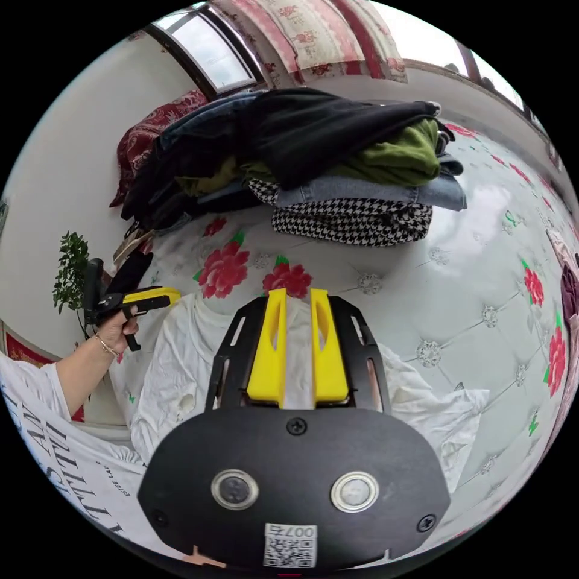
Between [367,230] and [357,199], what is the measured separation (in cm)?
5.5

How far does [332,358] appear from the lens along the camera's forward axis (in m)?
0.071

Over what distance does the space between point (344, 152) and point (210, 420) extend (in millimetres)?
217

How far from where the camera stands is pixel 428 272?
0.631 ft

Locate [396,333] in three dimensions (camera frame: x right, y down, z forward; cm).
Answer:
(13.1, 4.7, 18.2)

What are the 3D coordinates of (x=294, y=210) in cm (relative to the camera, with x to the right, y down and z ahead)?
(0.7, -13.9, 25.5)

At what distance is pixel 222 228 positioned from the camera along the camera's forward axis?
0.410 m

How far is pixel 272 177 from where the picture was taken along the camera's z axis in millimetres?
202

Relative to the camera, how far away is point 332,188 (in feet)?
0.540

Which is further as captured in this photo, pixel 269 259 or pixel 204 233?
pixel 204 233

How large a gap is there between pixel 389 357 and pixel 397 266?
127mm

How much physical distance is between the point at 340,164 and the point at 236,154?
169mm

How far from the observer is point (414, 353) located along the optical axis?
0.537ft

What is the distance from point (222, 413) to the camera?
4.7 centimetres

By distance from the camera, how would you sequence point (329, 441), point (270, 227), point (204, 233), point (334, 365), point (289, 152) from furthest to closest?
1. point (204, 233)
2. point (270, 227)
3. point (289, 152)
4. point (334, 365)
5. point (329, 441)

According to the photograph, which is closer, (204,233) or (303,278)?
(303,278)

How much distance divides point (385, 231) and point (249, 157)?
21.9 cm

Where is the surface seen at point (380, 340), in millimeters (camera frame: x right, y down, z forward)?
(111, 55, 187)

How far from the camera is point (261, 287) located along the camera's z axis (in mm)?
282

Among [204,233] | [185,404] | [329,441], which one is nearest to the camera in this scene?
[329,441]

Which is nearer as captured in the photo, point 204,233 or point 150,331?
point 150,331

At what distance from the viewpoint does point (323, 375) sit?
0.065 meters

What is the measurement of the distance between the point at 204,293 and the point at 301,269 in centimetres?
21.2
